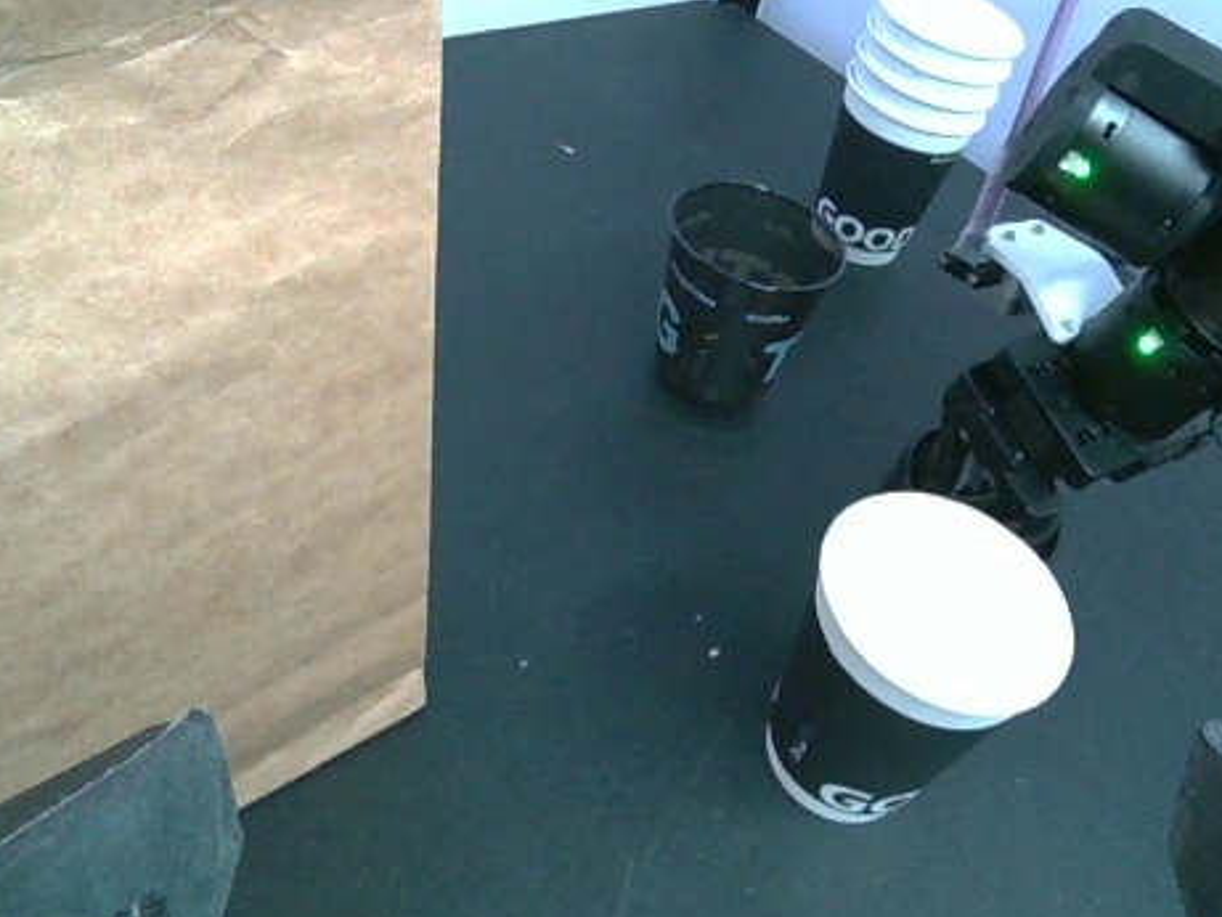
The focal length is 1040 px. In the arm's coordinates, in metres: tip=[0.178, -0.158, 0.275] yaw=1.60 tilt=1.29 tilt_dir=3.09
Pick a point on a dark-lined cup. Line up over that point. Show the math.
Dark-lined cup: at (746, 290)
Where the gripper would land: below the picture
Gap right in the picture ~ 0.060 m
Gap up in the picture ~ 0.343 m
Picture right, in the arm's axes = (cos(yaw), sin(yaw)) = (cos(1.60), sin(1.60)) = (-0.029, 1.000)
Picture up, in the arm's axes = (-sin(yaw), cos(yaw)) = (-1.000, -0.029)
Move = gap right * picture right + gap up * picture up = 0.060 * (-0.029, 1.000) + 0.343 * (-1.000, -0.029) = (-0.345, 0.050) m
Goal = tip + move = (0.178, -0.158) + (-0.345, 0.050) = (-0.167, -0.108) m
Distance to move = sqrt((-0.345)**2 + 0.050**2) = 0.349 m
Lined up to begin with (within 0.02 m)? 0.349 >= 0.02, so no
